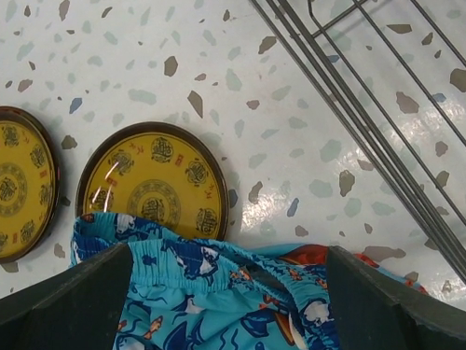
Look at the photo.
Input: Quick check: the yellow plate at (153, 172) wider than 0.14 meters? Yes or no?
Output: No
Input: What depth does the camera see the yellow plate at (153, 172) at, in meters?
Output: 0.330 meters
